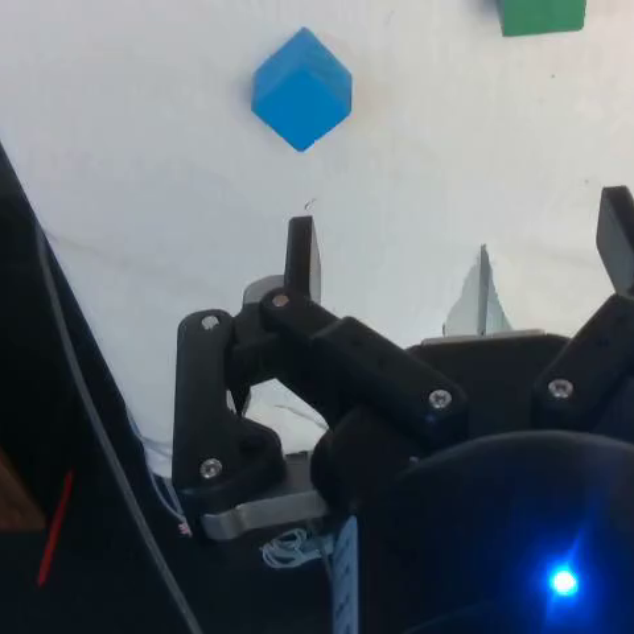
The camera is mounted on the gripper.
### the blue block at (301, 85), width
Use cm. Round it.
The blue block at (301, 85): about 7cm.

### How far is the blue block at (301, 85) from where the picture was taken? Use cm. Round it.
The blue block at (301, 85) sits about 53cm away.

